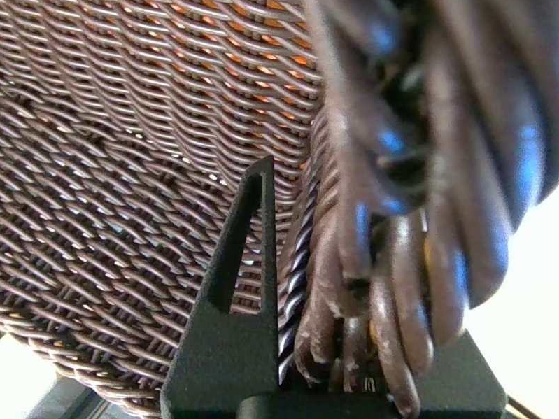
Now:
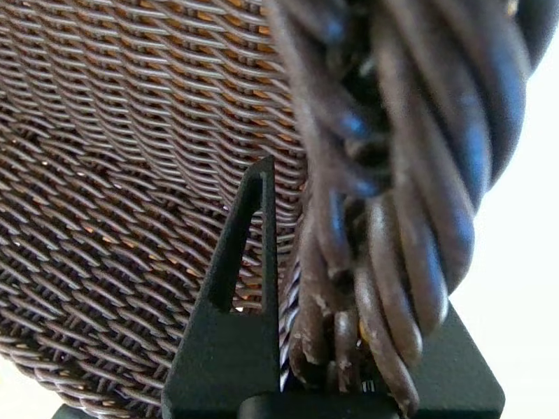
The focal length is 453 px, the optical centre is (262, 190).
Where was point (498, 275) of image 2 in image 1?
out of view
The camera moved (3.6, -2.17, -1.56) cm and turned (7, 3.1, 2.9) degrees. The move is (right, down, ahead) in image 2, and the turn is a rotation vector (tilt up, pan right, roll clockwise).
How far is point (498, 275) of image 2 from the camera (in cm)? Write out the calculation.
In image 1: out of view, so can't triangulate
Estimated depth ~ 31.8 cm
